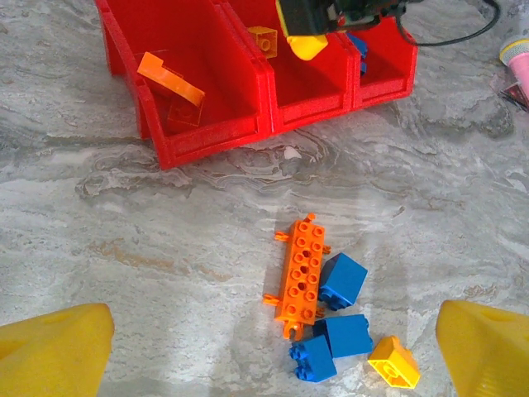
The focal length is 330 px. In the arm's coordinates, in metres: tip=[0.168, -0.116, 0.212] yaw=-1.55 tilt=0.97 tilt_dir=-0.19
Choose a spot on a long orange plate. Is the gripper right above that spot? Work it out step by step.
Long orange plate: at (302, 278)
Going straight down, the gripper lands at: (199, 354)
Offset right in the image ~ 0.086 m
Offset up in the image ~ 0.064 m
Image right, in the arm's axes = (cos(yaw), sin(yaw)) = (cos(-1.55), sin(-1.55)) = (0.021, -1.000)
Image up, in the arm's axes = (-sin(yaw), cos(yaw)) = (1.000, 0.021)
Move = offset right * image right + offset up * image up = 0.086 * (0.021, -1.000) + 0.064 * (1.000, 0.021) = (0.066, -0.085) m
New position = tip + move = (0.168, -0.116) + (0.066, -0.085) = (0.234, -0.201) m
Distance to move = sqrt(0.066**2 + (-0.085)**2) = 0.108 m
Lined up (within 0.02 m)? 0.108 >= 0.02, so no
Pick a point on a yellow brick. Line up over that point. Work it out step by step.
Yellow brick: at (394, 361)
Going straight down, the gripper lands at: (199, 354)
Offset right in the image ~ 0.163 m
Offset up in the image ~ -0.005 m
Image right, in the arm's axes = (cos(yaw), sin(yaw)) = (cos(-1.55), sin(-1.55)) = (0.021, -1.000)
Image up, in the arm's axes = (-sin(yaw), cos(yaw)) = (1.000, 0.021)
Move = offset right * image right + offset up * image up = 0.163 * (0.021, -1.000) + (-0.005) * (1.000, 0.021) = (-0.002, -0.163) m
New position = tip + move = (0.168, -0.116) + (-0.002, -0.163) = (0.166, -0.279) m
Distance to move = sqrt((-0.002)**2 + (-0.163)**2) = 0.163 m
Lined up to begin with (within 0.02 m)? 0.163 >= 0.02, so no
